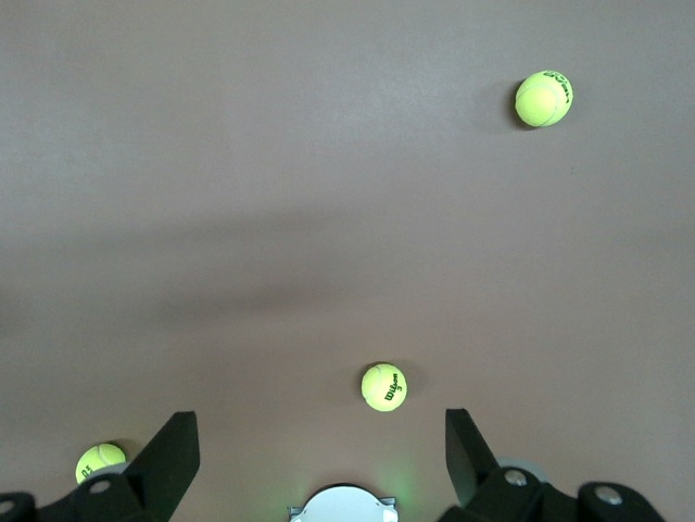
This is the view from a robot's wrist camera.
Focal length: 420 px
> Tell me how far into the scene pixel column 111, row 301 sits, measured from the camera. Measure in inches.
~24 inches
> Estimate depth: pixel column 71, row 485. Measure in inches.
~27 inches
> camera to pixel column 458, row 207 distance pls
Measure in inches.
~23 inches
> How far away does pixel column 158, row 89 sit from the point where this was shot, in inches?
~21 inches
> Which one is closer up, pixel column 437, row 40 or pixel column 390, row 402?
Pixel column 437, row 40
